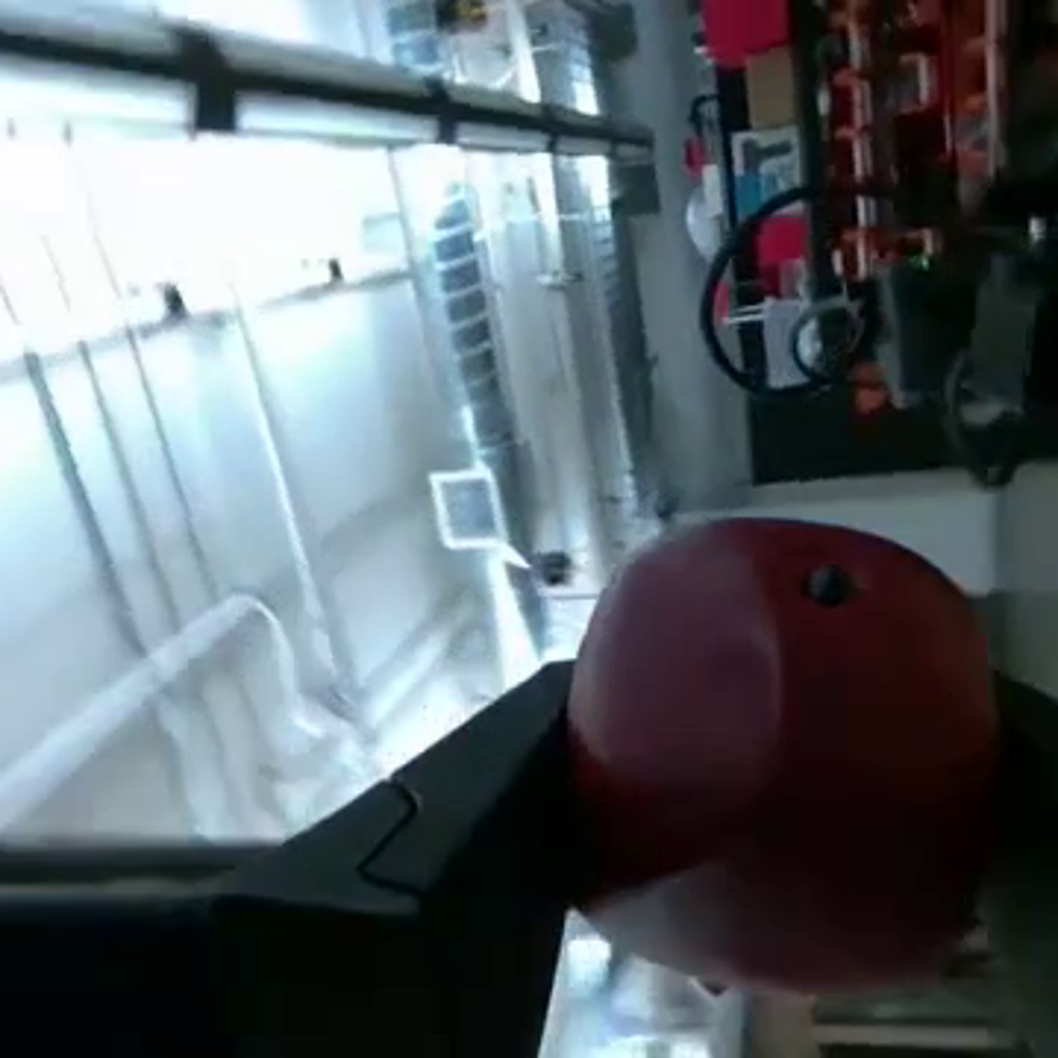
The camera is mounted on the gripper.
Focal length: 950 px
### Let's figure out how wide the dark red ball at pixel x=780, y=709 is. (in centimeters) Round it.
4

